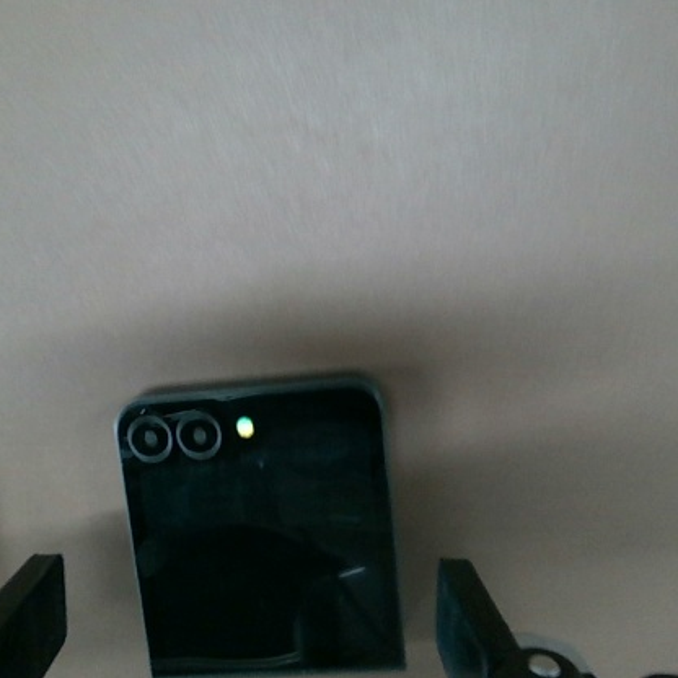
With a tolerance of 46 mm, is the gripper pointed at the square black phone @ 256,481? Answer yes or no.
Yes.
